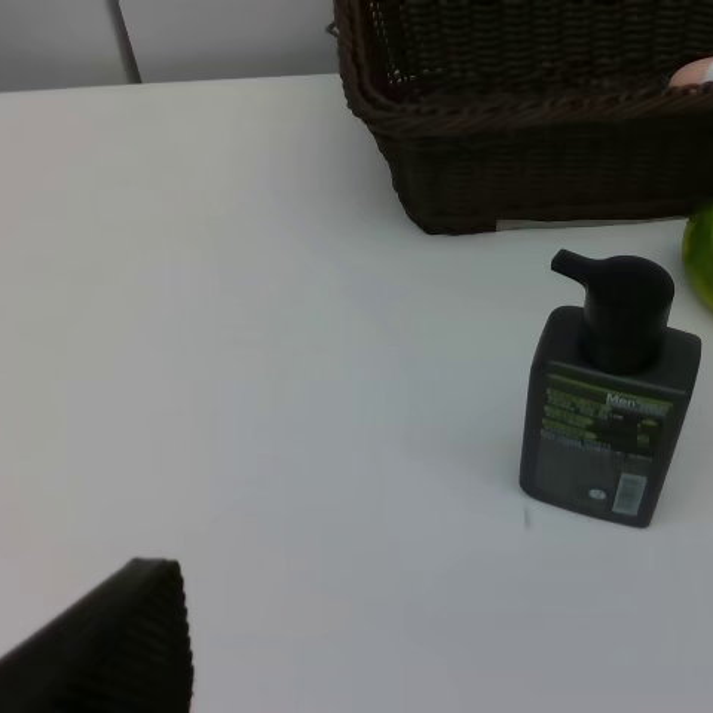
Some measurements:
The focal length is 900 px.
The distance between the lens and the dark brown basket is 45.7 cm.
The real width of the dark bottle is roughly 6.1 cm.
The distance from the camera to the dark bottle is 34.7 cm.
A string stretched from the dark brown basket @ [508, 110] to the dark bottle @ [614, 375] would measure 17.5 cm.
